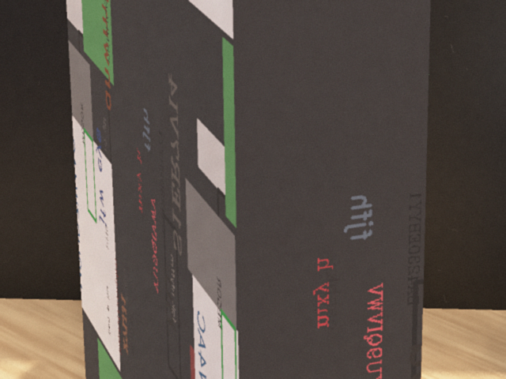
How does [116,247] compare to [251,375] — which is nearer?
[251,375]

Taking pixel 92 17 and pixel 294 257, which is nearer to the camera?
pixel 294 257

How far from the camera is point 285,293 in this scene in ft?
1.52

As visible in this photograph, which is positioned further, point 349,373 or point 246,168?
point 349,373

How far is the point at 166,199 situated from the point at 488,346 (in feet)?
0.73

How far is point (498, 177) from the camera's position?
70.7 centimetres

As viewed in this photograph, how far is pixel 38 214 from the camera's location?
28.68 inches

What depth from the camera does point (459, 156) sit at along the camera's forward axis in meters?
0.70

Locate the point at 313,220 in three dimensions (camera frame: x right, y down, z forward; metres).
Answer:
(0.015, 0.008, 0.458)

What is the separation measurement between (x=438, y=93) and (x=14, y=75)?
164 millimetres

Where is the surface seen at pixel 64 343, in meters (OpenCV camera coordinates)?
(-0.073, 0.060, 0.704)

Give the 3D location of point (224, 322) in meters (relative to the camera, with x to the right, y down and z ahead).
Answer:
(-0.007, 0.035, 0.474)

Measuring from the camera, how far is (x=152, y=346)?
1.818 feet

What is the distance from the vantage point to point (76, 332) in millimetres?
714

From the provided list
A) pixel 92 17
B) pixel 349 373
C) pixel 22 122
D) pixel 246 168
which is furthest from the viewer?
pixel 22 122

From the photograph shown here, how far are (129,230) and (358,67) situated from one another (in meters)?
0.14

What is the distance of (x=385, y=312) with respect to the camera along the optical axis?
475 mm

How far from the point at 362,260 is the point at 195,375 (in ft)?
0.23

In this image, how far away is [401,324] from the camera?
0.48 m

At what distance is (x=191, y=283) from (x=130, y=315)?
0.270 ft

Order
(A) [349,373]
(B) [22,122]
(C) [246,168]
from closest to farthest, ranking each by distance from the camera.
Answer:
(C) [246,168]
(A) [349,373]
(B) [22,122]

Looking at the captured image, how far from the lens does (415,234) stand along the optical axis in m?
0.47
